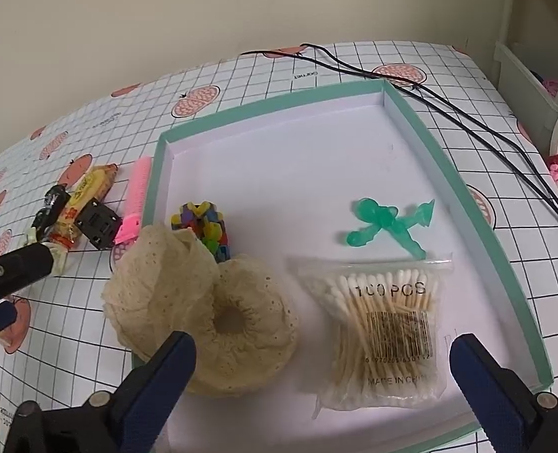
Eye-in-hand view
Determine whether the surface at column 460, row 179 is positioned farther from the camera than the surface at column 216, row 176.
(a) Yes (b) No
b

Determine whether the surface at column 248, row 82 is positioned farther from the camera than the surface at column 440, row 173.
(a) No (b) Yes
b

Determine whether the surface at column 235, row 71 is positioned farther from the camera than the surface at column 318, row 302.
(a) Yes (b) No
a

